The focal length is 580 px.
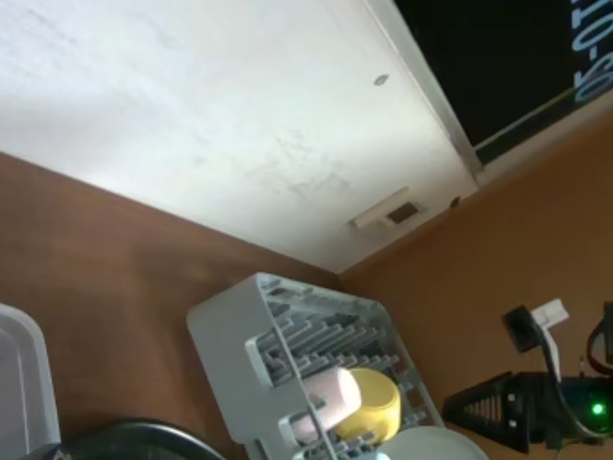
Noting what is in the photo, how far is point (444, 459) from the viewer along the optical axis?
770mm

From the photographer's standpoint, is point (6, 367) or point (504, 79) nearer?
point (6, 367)

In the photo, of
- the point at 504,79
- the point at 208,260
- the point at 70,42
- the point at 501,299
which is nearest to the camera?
the point at 70,42

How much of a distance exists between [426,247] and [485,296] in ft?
0.544

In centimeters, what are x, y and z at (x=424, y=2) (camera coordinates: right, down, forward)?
(14.6, -27.7, 71.6)

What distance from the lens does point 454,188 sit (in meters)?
1.146

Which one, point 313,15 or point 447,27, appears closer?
point 313,15

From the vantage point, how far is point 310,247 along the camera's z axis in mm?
1109

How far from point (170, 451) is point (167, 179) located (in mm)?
337

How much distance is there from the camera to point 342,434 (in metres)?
0.747

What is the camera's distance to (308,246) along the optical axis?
1.097m

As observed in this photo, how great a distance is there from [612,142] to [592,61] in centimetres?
18.8

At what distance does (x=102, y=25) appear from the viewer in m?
0.515

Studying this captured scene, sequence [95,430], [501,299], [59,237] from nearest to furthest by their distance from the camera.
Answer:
[95,430] → [59,237] → [501,299]

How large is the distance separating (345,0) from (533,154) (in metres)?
0.732

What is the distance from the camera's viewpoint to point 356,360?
898 millimetres

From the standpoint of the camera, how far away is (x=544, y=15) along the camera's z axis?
0.842 m

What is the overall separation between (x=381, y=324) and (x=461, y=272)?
0.264m

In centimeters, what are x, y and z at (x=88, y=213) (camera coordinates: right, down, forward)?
(-23.1, -1.6, 64.9)

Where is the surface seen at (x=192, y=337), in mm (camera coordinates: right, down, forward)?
(-131, 125, 682)

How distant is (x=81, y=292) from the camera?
570mm

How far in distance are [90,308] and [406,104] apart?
0.492 metres

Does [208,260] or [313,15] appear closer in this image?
[313,15]
